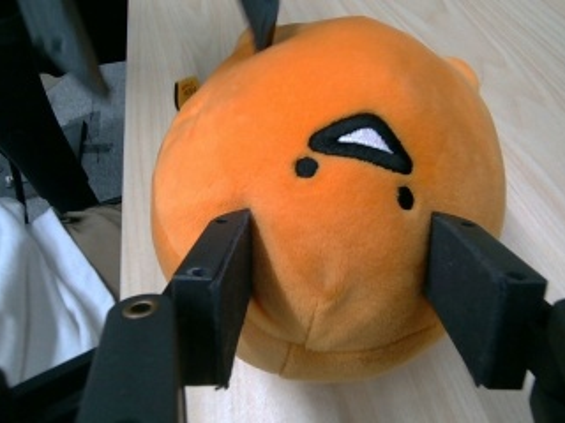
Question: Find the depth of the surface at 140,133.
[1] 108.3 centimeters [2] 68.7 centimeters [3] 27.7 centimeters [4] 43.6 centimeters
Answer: [3]

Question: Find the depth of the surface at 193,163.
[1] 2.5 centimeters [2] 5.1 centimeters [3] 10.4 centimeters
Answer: [3]

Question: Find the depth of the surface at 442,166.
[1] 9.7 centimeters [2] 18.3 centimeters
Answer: [1]

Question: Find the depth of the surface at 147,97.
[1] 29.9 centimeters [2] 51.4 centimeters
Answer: [1]

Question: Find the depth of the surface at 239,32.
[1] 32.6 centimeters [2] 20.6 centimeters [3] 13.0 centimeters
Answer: [1]

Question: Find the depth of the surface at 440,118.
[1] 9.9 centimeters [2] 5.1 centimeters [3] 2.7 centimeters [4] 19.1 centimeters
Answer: [1]

